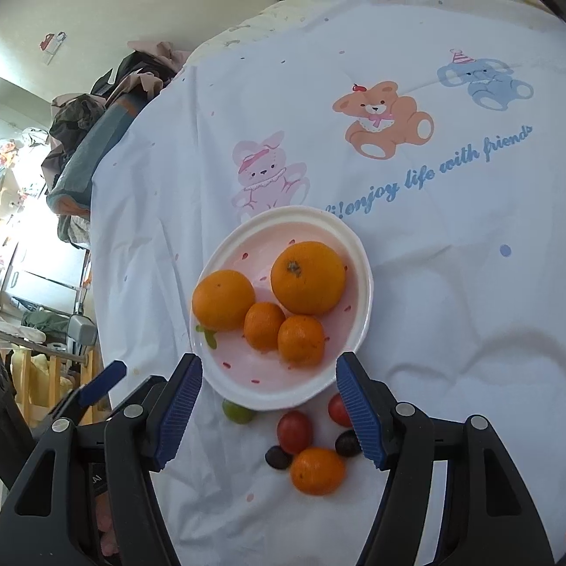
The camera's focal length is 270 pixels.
In the photo, the small red round fruit located at (x=336, y=407) appears, relative to the little orange fruit located at (x=222, y=299), more to the right.
In image terms, the vertical direction the small red round fruit located at (x=336, y=407) must move to reach the little orange fruit located at (x=222, y=299) is up.
